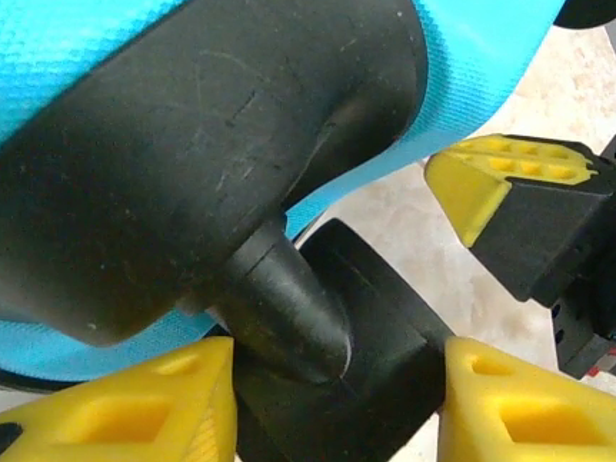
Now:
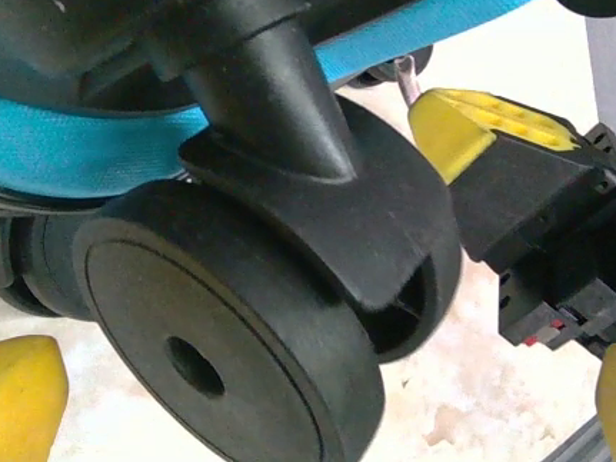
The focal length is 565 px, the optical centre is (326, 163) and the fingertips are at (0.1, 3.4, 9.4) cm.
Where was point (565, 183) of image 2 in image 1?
[588, 214]
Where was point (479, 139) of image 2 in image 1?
[496, 189]
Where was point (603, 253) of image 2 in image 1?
out of view
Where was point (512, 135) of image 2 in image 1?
[526, 178]
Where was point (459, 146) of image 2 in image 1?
[479, 198]
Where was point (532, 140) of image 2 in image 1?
[547, 179]
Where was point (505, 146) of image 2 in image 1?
[521, 192]
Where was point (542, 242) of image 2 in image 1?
[583, 270]
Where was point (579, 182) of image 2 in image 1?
[602, 210]
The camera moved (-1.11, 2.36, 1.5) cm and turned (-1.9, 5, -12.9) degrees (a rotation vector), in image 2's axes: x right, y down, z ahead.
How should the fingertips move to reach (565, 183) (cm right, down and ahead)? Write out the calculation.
Same point in image 1: (588, 214)
Lens distortion: small
Corrected for the turn = (588, 214) rotated by (1.9, -5, 12.9) degrees = (515, 243)
Shift in y = 243 - 183 = 60 px
Pixels from centre = 243 - 163 = 80 px
Depth = (focal length * move down - pixels from centre * move ahead) / shift = (565 * 2.36 - 80 * 1.5) / 60 = (1333.4 - 120) / 60 = 1213.4 / 60 = 20.2 cm
Right of the camera = (x - centre x) * depth / focal length = (565 - 326) * 20.2 / 565 = 8.5 cm
Down from the camera = (y - centre y) * depth / focal length = (183 - 163) * 20.2 / 565 = 0.7 cm
Offset = (right, down, depth) - fingertips = (8.5, 0.7, 20.2) - (0.1, 3.4, 9.4) = (8.4, -2.7, 10.8) cm
Is that point where the fingertips would close? no
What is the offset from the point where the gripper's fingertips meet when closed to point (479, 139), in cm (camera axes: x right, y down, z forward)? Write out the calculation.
Same point in image 1: (496, 189)
Lens distortion: small
Corrected for the turn = (496, 189) rotated by (1.9, -5, 12.9) degrees = (436, 201)
Shift in y = 201 - 139 = 62 px
Pixels from centre = 201 - 163 = 38 px
Depth = (focal length * move down - pixels from centre * move ahead) / shift = (565 * 2.36 - 38 * 1.5) / 62 = (1333.4 - 57) / 62 = 1276.4 / 62 = 20.6 cm
Right of the camera = (x - centre x) * depth / focal length = (479 - 326) * 20.6 / 565 = 5.6 cm
Down from the camera = (y - centre y) * depth / focal length = (139 - 163) * 20.6 / 565 = -0.9 cm
Offset = (right, down, depth) - fingertips = (5.6, -0.9, 20.6) - (0.1, 3.4, 9.4) = (5.5, -4.3, 11.2) cm
Is that point where the fingertips would close? no
